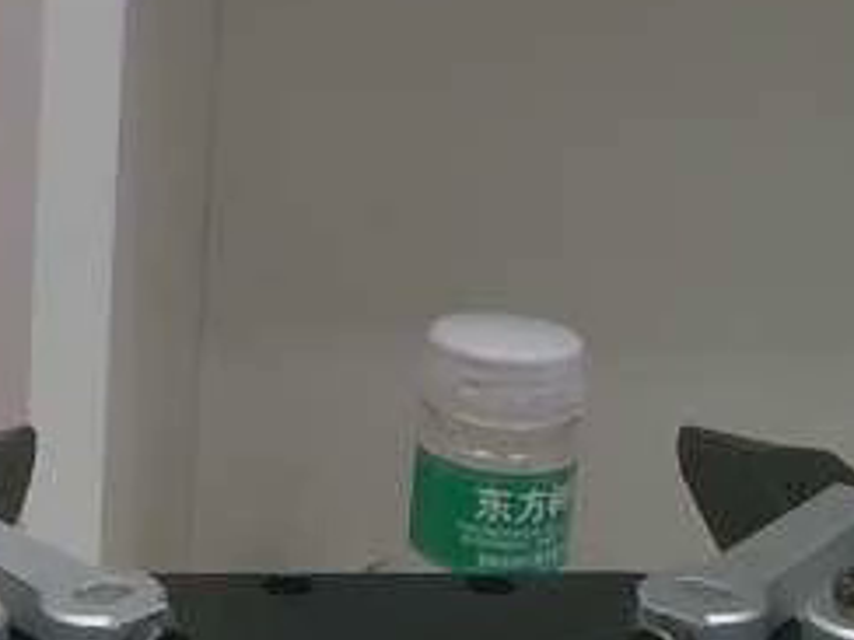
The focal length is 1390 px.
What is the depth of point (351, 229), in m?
0.549
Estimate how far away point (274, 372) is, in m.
0.558
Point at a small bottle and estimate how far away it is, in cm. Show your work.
Location: (505, 379)
Edge pixels: (419, 438), (576, 452)
Span in pixels = √((576 - 419)² + (452 - 438)²) = 158 px
Actual span ≈ 3.8 cm
Distance = focal length · actual span / span in pixels = 1390 · 3.8 / 158 = 33.4 cm
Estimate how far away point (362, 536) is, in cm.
56.7
